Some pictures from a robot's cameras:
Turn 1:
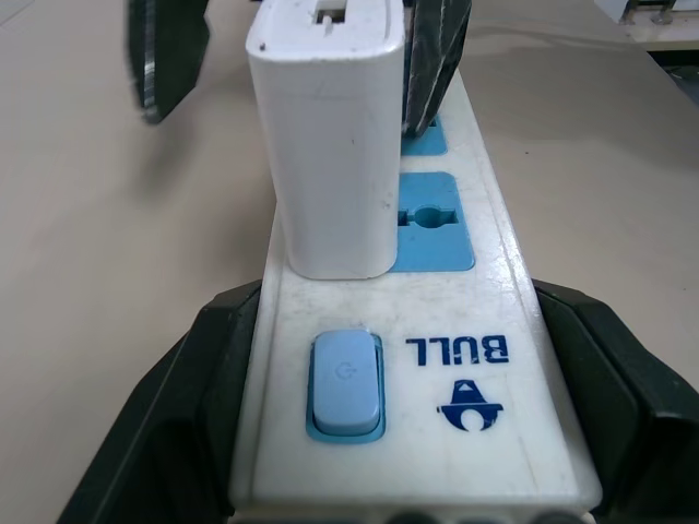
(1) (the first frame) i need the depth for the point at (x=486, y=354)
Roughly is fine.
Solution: about 8 cm
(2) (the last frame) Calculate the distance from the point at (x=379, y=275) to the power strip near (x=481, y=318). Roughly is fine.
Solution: about 2 cm
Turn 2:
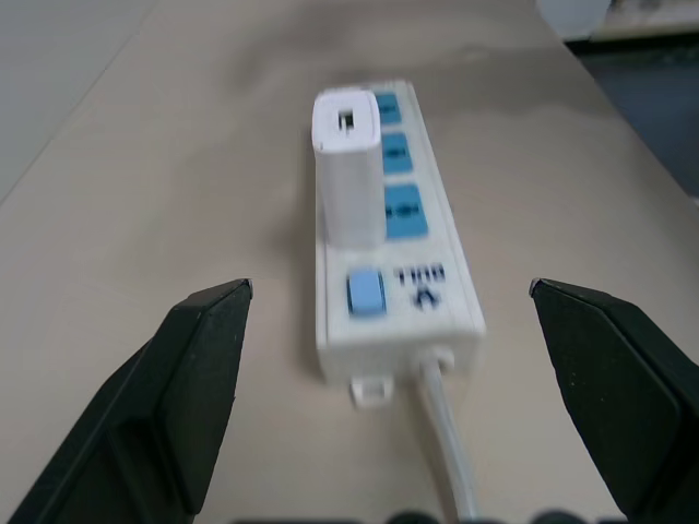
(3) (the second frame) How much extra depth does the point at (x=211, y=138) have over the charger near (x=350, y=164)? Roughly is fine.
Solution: about 15 cm
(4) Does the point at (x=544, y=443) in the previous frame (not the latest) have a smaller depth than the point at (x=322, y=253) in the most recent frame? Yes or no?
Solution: yes
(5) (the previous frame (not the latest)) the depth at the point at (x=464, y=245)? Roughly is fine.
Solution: about 9 cm
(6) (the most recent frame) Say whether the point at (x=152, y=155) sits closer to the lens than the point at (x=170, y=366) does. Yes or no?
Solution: no
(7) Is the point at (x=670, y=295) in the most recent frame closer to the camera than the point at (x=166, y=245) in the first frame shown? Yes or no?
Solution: no
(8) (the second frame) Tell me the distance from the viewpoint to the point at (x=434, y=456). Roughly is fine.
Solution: about 15 cm
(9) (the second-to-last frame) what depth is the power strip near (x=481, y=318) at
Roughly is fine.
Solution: about 8 cm
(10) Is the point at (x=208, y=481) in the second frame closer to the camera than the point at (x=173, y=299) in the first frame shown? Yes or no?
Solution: yes
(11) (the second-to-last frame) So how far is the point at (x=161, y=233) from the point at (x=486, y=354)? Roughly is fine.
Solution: about 11 cm
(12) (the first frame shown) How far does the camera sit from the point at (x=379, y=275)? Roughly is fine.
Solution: about 9 cm
